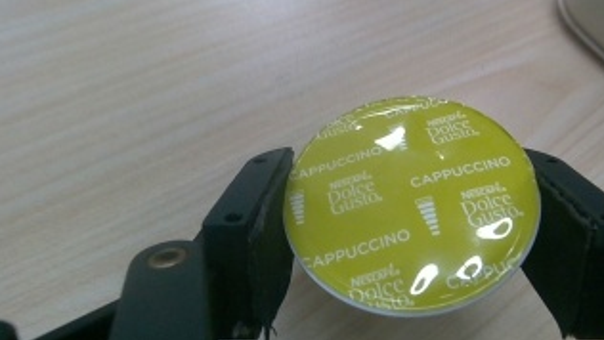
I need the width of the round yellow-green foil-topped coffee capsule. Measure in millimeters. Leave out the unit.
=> 49
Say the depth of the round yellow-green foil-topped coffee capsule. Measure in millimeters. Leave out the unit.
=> 78
